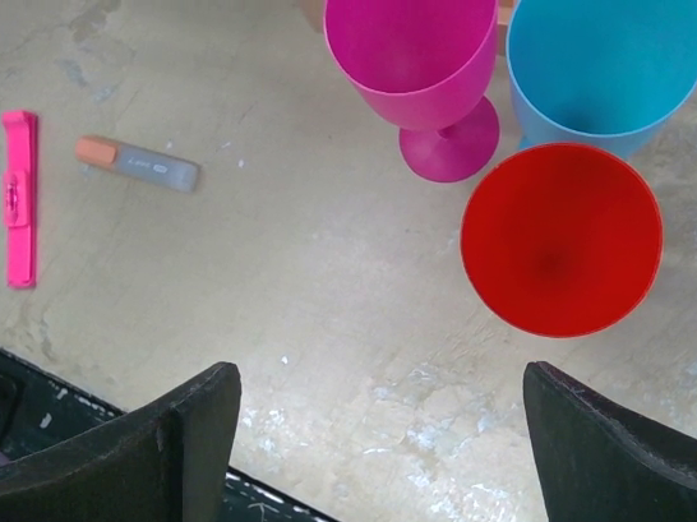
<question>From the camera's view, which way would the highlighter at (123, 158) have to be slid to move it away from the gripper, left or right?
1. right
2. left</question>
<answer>2</answer>
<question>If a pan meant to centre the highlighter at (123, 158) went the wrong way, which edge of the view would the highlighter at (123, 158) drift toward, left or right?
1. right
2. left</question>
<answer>2</answer>
